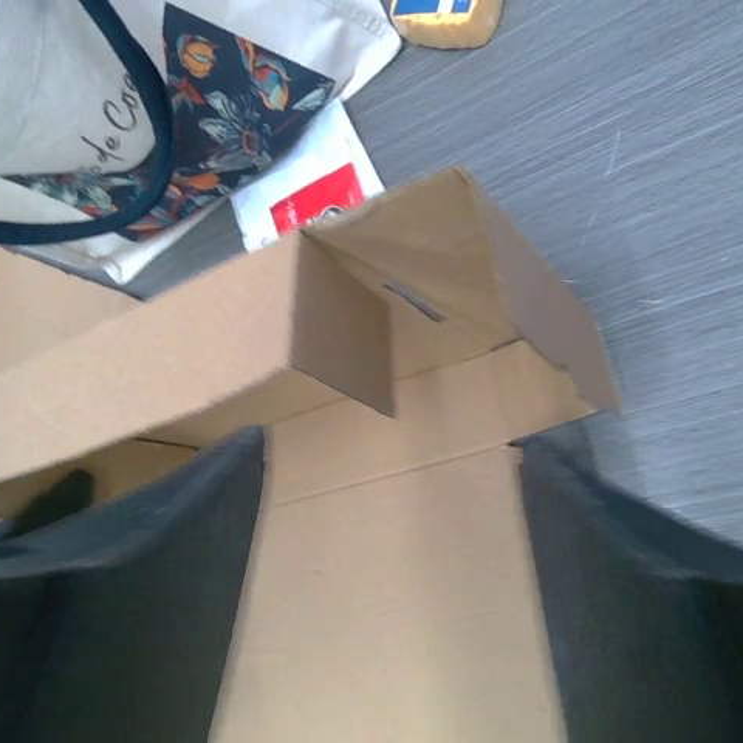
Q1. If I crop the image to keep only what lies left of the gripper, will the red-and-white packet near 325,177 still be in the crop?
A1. yes

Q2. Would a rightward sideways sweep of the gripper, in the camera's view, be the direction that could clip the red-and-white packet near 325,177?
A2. no

